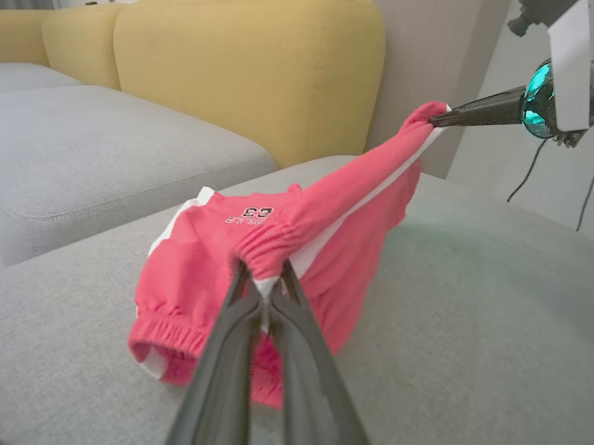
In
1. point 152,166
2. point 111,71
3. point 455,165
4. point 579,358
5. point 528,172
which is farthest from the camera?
point 111,71

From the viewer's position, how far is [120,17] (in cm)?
117.9

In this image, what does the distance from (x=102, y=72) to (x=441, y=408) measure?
1722mm

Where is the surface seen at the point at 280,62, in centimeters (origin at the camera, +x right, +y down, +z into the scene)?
(-3.9, -37.1, 71.1)

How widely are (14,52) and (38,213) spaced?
224.1cm

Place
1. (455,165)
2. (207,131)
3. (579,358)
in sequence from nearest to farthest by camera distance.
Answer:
(579,358), (207,131), (455,165)

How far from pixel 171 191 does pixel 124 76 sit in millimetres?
1056

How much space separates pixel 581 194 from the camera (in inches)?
34.47

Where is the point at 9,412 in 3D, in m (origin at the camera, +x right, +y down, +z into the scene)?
(-0.170, 0.114, 0.150)

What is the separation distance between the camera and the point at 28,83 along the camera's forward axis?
1216 millimetres

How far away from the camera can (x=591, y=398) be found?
249mm

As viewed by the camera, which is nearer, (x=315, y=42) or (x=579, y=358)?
(x=579, y=358)

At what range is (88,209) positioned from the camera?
1.456 ft

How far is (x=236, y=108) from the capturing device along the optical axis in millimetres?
842

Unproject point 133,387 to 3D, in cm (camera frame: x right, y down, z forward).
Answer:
(-10.4, 10.6, 17.7)

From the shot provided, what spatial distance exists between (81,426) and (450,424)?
23.3 centimetres

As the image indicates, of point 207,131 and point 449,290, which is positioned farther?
point 207,131

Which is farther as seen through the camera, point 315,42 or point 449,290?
point 315,42

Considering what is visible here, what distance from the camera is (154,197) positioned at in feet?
1.701

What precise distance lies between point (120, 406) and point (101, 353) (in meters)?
0.044

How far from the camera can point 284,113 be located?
2.446 ft

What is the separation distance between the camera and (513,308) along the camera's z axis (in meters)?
0.319

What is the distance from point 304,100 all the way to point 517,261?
1.721 ft
